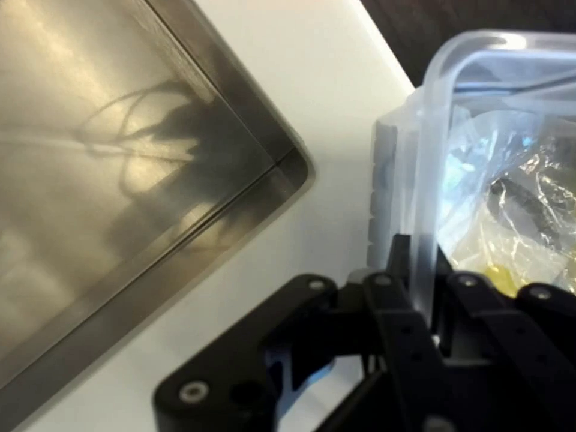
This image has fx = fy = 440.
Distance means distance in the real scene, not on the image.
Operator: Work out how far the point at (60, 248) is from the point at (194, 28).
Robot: around 232 millimetres
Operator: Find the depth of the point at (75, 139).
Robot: around 402 millimetres
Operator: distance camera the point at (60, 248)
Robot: around 413 millimetres
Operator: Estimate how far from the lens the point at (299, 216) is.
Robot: around 285 millimetres
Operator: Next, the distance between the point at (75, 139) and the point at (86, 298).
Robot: around 145 millimetres
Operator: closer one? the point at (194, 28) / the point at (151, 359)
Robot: the point at (151, 359)
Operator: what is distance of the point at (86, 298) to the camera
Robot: around 425 millimetres
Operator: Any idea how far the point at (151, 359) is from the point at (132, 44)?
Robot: around 274 millimetres
